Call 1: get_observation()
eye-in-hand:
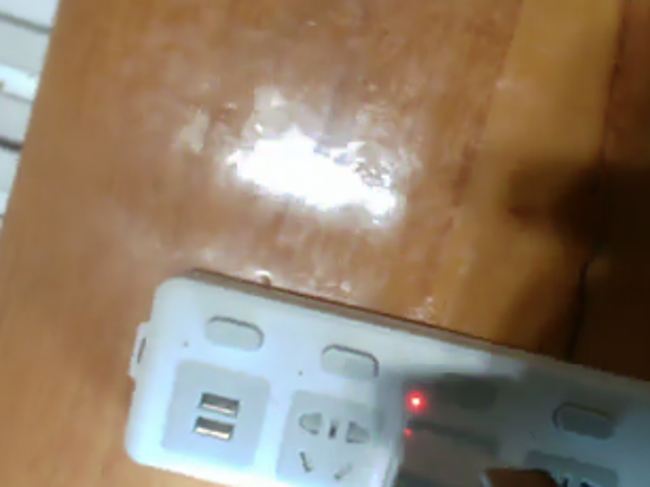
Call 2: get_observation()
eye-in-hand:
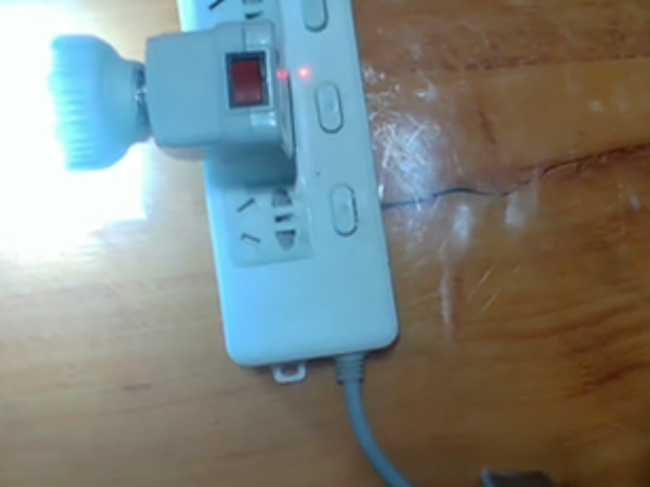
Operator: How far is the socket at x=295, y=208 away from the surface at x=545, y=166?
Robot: About 11.2 cm.
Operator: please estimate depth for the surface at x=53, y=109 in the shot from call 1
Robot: About 37.3 cm.
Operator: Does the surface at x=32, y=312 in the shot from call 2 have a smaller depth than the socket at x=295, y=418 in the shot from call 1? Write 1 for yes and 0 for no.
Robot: 0
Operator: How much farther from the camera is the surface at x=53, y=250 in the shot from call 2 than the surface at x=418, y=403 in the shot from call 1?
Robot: 8.6 cm.
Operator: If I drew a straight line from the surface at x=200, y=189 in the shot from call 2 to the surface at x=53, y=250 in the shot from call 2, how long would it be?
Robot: About 6.9 cm.
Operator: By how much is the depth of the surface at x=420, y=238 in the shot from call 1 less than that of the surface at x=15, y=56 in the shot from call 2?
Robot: 6.6 cm.
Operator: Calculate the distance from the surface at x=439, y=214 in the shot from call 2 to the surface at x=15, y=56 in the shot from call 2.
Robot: About 20.0 cm.
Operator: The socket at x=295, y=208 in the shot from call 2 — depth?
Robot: About 39.2 cm.
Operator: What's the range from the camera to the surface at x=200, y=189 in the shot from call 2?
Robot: About 42.3 cm.
